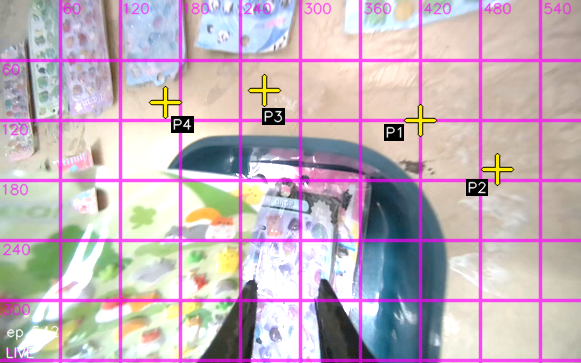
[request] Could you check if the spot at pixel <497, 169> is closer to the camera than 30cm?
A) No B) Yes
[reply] B)
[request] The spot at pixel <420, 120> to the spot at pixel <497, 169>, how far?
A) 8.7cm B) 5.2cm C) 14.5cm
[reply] B)
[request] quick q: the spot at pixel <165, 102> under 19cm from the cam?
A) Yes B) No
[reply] B)
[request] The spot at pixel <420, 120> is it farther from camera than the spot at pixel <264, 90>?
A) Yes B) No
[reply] B)
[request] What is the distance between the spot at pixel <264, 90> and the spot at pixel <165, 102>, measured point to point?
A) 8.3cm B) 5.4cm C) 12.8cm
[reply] C)
